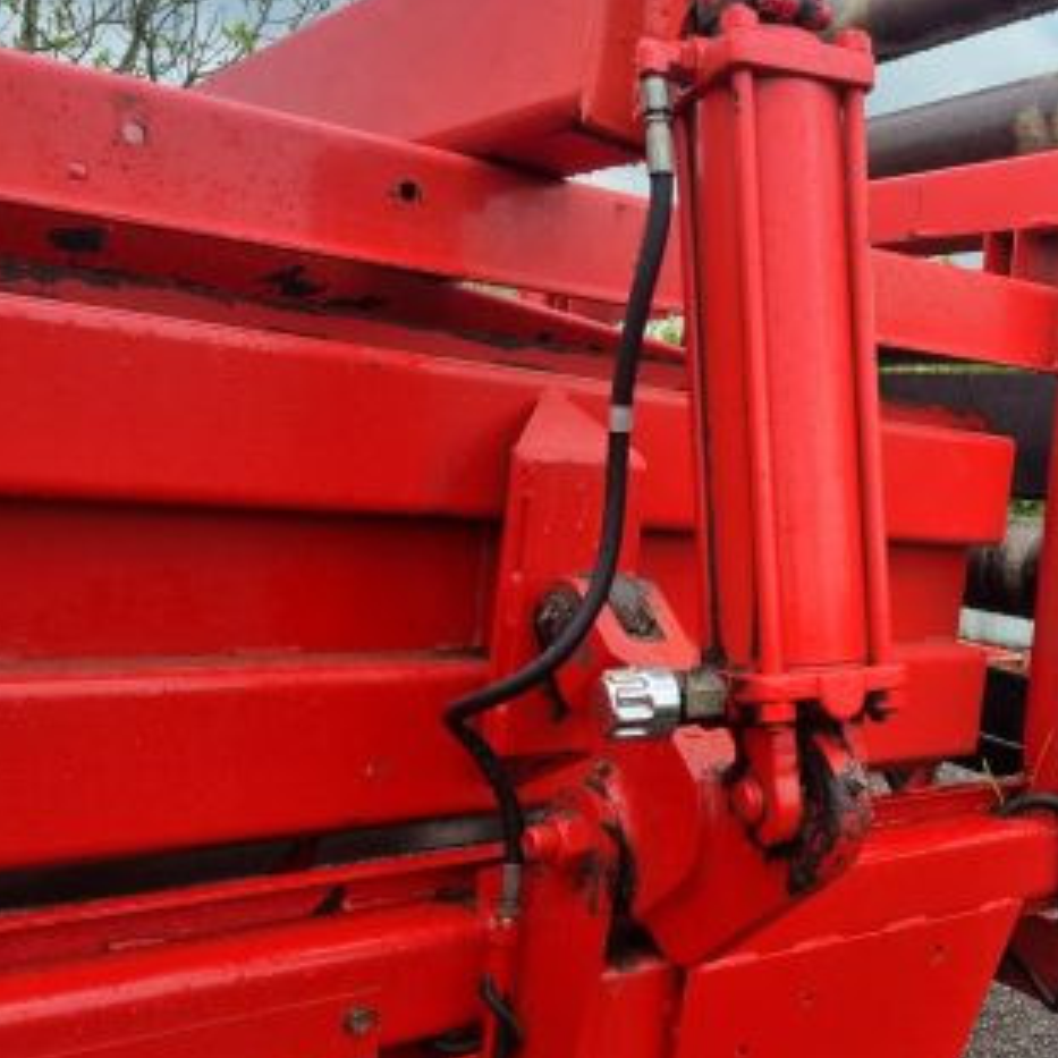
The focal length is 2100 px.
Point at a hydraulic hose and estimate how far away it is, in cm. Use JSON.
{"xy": [614, 477], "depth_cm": 146.7}
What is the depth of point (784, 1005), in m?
1.677
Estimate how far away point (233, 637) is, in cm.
152.5
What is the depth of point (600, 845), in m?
1.557
